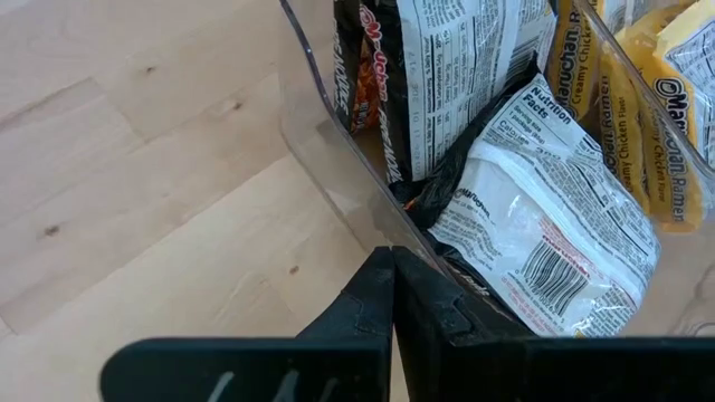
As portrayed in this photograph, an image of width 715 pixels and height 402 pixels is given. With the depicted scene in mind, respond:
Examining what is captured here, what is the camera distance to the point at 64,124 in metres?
0.18

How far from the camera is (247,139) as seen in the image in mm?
206

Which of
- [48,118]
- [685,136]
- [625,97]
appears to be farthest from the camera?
[625,97]

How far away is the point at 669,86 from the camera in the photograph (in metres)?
0.21

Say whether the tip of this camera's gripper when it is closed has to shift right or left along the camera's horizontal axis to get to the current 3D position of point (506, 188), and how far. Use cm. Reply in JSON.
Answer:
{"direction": "right", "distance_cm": 5.6}

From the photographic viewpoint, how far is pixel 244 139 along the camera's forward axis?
0.21 meters

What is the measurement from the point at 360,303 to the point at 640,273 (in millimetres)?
179

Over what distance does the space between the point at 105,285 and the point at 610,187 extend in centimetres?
25.5

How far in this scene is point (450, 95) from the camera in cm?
16.1

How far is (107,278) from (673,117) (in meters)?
0.32

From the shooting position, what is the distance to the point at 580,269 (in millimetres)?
167

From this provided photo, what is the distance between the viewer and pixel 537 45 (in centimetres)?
18.6

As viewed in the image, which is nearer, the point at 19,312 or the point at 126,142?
the point at 19,312

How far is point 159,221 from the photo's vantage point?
0.18m

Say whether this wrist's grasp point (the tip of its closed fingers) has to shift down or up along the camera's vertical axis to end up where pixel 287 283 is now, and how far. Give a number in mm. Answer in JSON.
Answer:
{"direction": "down", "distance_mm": 23}

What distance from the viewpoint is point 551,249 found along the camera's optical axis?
0.539ft

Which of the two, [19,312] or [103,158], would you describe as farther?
[103,158]

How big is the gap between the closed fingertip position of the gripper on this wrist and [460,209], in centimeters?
6.8

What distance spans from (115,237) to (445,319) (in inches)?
6.90

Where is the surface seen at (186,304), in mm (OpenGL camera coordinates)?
(-86, -50, -178)

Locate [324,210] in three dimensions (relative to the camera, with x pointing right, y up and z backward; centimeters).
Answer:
(-2.1, -0.4, -21.0)

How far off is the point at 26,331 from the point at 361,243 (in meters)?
0.16

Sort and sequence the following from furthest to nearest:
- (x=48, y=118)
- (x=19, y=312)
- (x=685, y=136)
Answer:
1. (x=685, y=136)
2. (x=48, y=118)
3. (x=19, y=312)

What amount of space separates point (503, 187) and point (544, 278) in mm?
45

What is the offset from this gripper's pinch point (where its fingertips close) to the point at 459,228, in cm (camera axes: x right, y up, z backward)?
(3.5, 0.8, -5.3)

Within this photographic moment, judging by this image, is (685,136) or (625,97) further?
(625,97)

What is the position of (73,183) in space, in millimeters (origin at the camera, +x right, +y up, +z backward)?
(-140, 10, -175)
